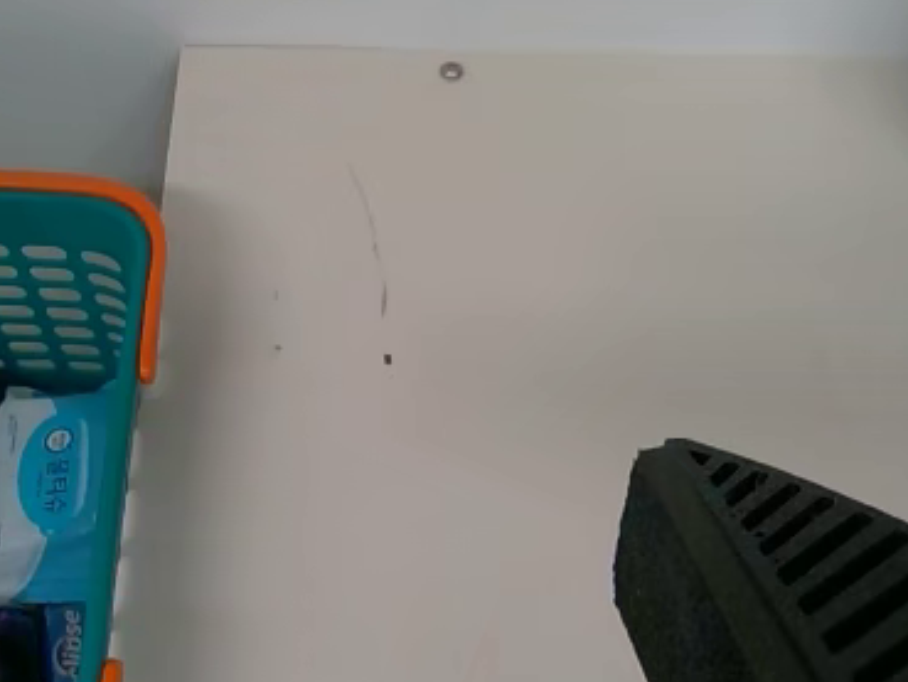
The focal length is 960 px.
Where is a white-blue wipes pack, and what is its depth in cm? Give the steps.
Position in the image: (50, 437)
Opposite edges: (30, 600), (53, 397)
Apparent size = √((53 − 30)² + (600 − 397)²) = 204 px
Actual size ≈ 12.5 cm
Depth = focal length × actual size / apparent size = 960 × 12.5 / 204 = 58.8 cm
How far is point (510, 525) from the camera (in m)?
0.461
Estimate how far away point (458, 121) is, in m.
0.579
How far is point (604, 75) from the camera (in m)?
0.596
